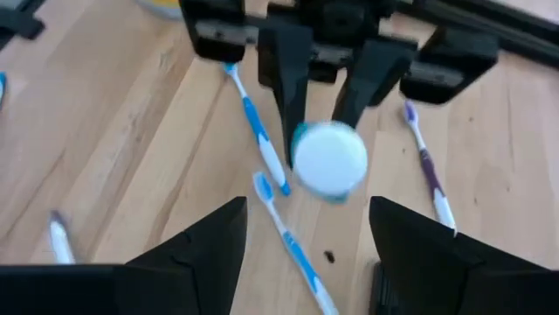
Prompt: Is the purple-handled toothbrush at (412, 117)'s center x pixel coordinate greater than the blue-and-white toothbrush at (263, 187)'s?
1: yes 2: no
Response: 1

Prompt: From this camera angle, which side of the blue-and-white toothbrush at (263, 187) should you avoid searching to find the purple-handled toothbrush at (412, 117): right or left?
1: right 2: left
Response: 2

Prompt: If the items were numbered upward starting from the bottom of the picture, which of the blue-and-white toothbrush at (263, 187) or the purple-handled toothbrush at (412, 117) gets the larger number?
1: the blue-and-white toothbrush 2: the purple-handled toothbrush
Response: 2

